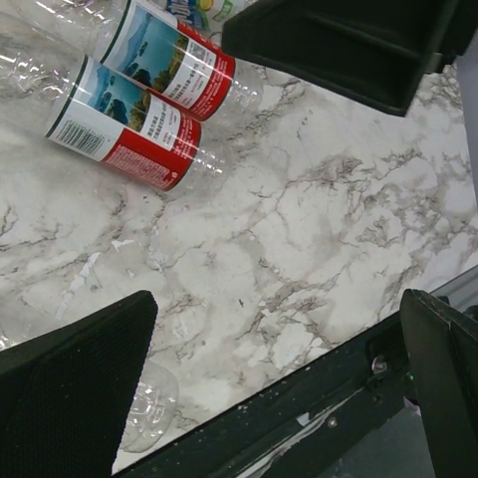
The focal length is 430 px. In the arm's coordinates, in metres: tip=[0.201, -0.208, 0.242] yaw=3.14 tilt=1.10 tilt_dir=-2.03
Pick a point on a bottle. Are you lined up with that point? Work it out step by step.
Bottle: pixel (25, 74)
Where the gripper would land if it went straight down: (81, 282)
Error right in the picture ≈ -0.041 m
Error up in the picture ≈ 0.150 m
Picture right, in the arm's axes = (cos(yaw), sin(yaw)) = (cos(3.14), sin(3.14)) = (-1.000, 0.002)
Picture up, in the arm's axes = (-sin(yaw), cos(yaw)) = (-0.002, -1.000)
Move = error right × picture right + error up × picture up = -0.041 × (-1.000, 0.002) + 0.150 × (-0.002, -1.000) = (0.041, -0.150) m
Target = tip + move = (0.201, -0.208) + (0.041, -0.150) = (0.242, -0.358) m
Length of the move = √(0.041² + (-0.150)²) = 0.156 m
Lined up (within 0.02 m)? 0.156 ≥ 0.02, so no
